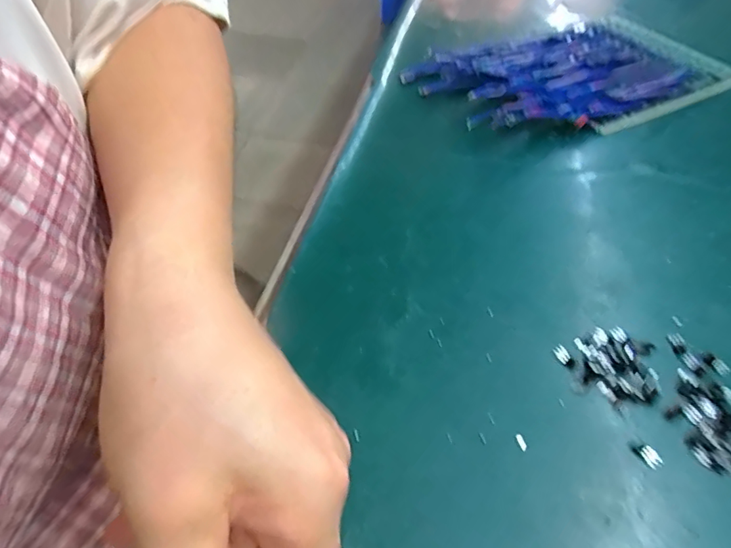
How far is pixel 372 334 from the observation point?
262mm

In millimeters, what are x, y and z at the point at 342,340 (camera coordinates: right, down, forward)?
(-11, 34, 261)

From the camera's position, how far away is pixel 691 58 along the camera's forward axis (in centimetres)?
50.0

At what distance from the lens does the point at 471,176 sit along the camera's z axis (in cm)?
36.7

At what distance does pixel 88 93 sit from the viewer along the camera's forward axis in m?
0.246

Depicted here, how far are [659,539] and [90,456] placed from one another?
0.259 meters

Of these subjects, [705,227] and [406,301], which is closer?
[406,301]

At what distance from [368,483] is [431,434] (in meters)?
0.036

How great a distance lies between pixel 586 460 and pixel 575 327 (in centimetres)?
7.4

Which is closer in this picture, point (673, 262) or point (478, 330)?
point (478, 330)

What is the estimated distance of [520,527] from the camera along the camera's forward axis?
8.10 inches

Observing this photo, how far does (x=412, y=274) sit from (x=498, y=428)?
0.102 metres

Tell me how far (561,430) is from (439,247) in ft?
0.424

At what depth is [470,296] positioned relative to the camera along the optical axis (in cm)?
28.8

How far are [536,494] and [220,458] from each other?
0.454 feet

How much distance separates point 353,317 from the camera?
270mm

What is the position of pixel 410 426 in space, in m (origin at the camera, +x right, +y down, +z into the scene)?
(0.021, 0.070, 0.233)

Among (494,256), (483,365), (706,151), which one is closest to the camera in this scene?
(483,365)

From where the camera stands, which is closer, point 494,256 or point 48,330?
point 48,330

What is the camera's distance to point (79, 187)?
0.739 ft

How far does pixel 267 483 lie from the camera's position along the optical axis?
0.495ft

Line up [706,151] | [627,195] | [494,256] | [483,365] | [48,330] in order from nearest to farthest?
[48,330] < [483,365] < [494,256] < [627,195] < [706,151]

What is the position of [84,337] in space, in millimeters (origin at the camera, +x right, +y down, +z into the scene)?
(-123, 28, 226)
